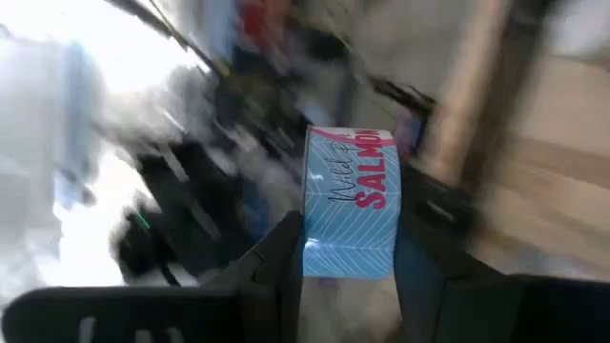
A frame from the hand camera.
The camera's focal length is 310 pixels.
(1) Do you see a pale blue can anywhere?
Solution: Yep
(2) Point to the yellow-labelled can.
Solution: I don't see any yellow-labelled can in this image.
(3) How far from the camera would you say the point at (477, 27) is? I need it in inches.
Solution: About 22.0in
